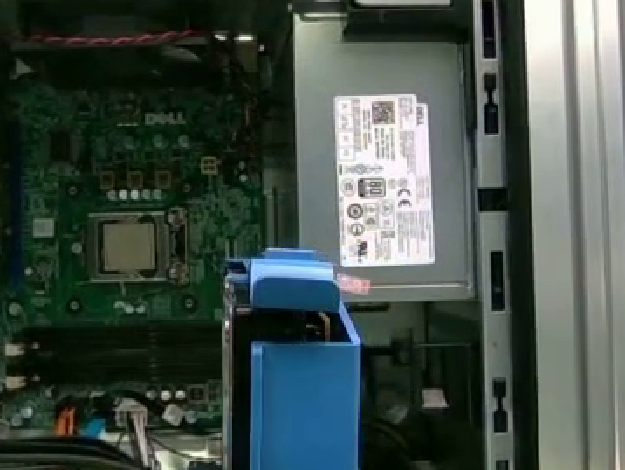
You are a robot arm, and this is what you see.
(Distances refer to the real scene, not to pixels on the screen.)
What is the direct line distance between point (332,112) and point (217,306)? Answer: 18.0 centimeters.
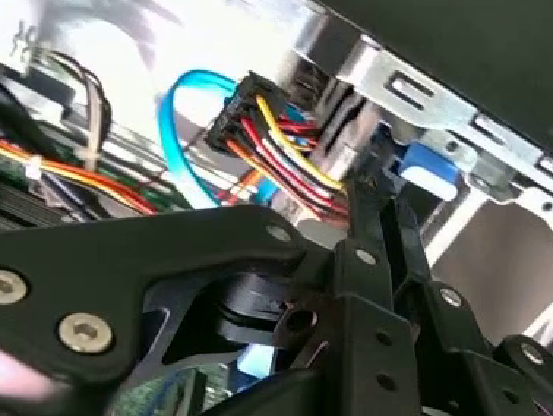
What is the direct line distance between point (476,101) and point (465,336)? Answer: 5.9 centimeters.
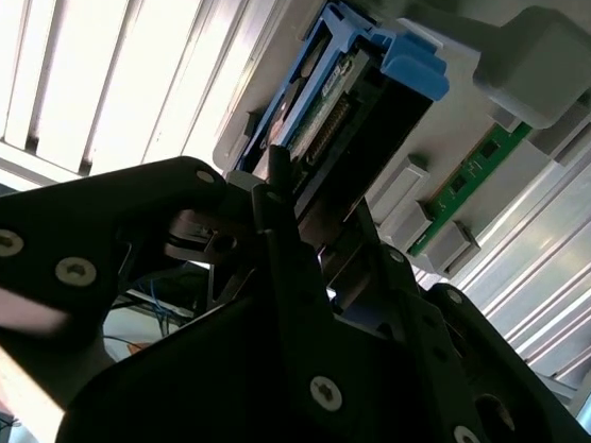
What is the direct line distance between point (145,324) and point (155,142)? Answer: 117.4 centimeters.
